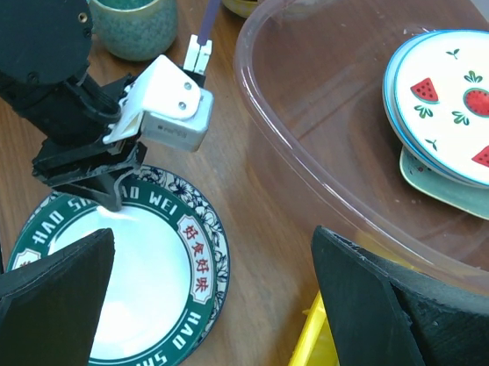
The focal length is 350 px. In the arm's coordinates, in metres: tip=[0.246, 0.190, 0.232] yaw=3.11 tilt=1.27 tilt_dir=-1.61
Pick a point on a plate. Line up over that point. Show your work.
Plate: at (441, 91)
Where the gripper would land: (207, 291)
Error right in the image ≈ 0.263 m
Error up in the image ≈ 0.217 m
Image right, in the arm's axes = (cos(yaw), sin(yaw)) = (cos(3.11), sin(3.11)) = (-1.000, 0.032)
Image up, in the arm's axes = (-sin(yaw), cos(yaw)) = (-0.032, -1.000)
Move = error right * image right + error up * image up = 0.263 * (-1.000, 0.032) + 0.217 * (-0.032, -1.000) = (-0.270, -0.209) m
Goal = tip + move = (0.246, 0.190) + (-0.270, -0.209) = (-0.024, -0.019) m
Distance to move = sqrt((-0.270)^2 + (-0.209)^2) = 0.341 m
Lined up already (within 0.02 m)? 0.341 >= 0.02, so no
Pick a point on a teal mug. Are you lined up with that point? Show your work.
Teal mug: at (123, 28)
Where the gripper would land: (207, 291)
Error right in the image ≈ -0.100 m
Error up in the image ≈ 0.281 m
Image right, in the arm's axes = (cos(yaw), sin(yaw)) = (cos(3.11), sin(3.11)) = (-1.000, 0.032)
Image up, in the arm's axes = (-sin(yaw), cos(yaw)) = (-0.032, -1.000)
Move = error right * image right + error up * image up = -0.100 * (-1.000, 0.032) + 0.281 * (-0.032, -1.000) = (0.091, -0.284) m
Goal = tip + move = (0.246, 0.190) + (0.091, -0.284) = (0.337, -0.094) m
Distance to move = sqrt(0.091^2 + (-0.284)^2) = 0.298 m
Lined up (within 0.02 m)? 0.298 >= 0.02, so no
